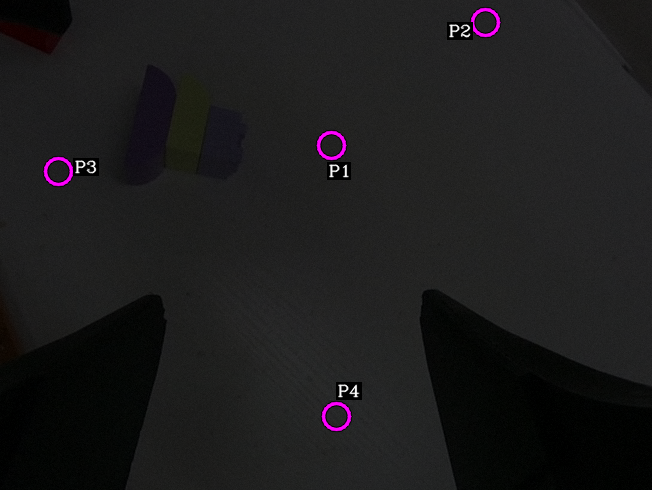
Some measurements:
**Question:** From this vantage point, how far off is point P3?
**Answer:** 26.3 cm

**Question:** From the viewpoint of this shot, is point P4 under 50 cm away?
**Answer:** yes

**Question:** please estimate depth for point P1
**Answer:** 32.7 cm

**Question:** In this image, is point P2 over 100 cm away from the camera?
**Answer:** no

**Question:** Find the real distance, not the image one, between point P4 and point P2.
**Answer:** 34.4 cm

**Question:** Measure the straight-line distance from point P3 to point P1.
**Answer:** 17.2 cm

